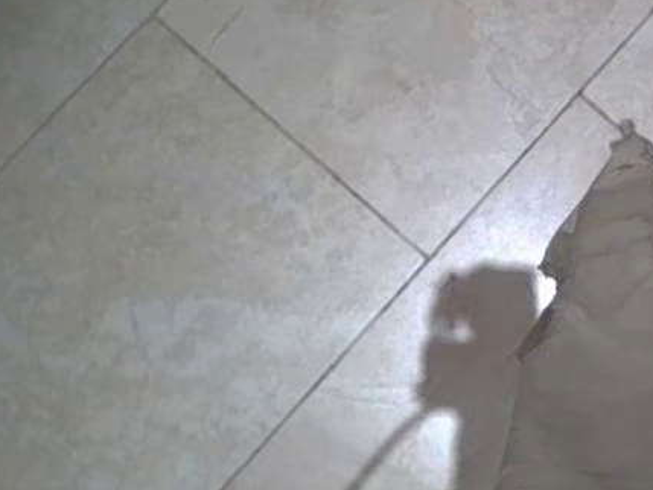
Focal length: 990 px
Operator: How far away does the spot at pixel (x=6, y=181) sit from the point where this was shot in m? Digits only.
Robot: 1.043
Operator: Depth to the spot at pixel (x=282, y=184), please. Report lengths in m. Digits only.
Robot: 0.993
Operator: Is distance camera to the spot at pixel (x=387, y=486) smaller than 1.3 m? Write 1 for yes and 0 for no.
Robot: 1
